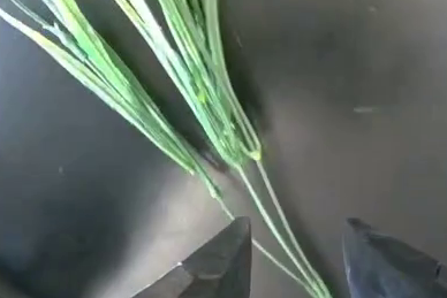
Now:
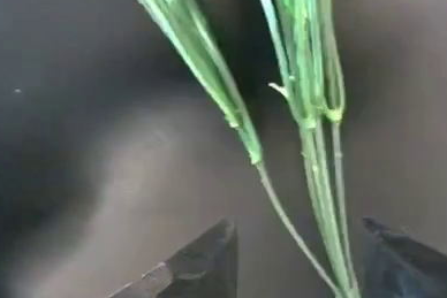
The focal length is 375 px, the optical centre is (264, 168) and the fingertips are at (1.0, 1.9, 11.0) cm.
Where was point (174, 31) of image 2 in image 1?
[136, 120]
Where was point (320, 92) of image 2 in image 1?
[236, 139]
